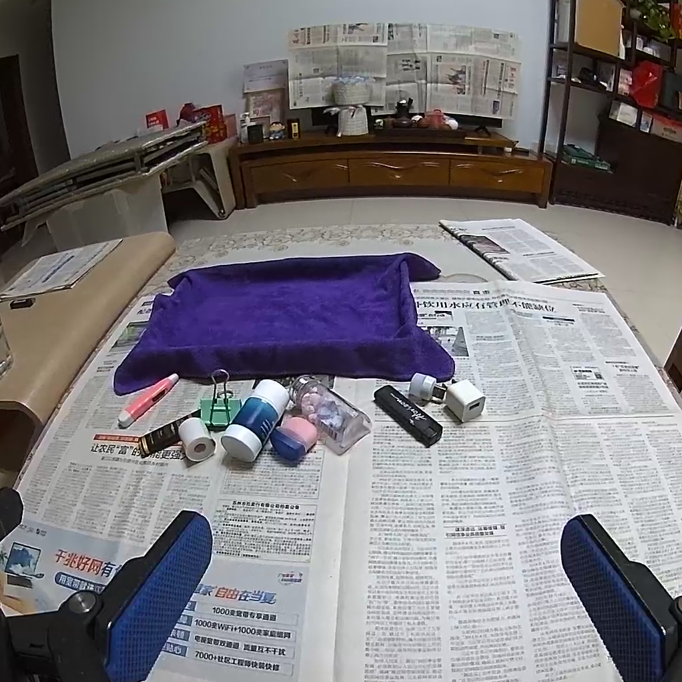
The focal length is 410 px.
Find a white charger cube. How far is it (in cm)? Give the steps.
Pixel: (465, 399)
Edges: (448, 385), (479, 414)
Span in the image = sqrt((479 - 448)^2 + (414 - 385)^2) = 42 px
Actual span ≈ 4.1 cm
Depth = focal length * actual span / span in the image = 410 * 4.1 / 42 = 40.0 cm
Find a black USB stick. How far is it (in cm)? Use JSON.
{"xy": [406, 414], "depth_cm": 38.2}
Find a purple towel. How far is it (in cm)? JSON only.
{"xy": [305, 315], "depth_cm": 51.0}
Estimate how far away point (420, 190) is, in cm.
211.8
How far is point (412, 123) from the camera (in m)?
1.847
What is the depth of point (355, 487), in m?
0.338
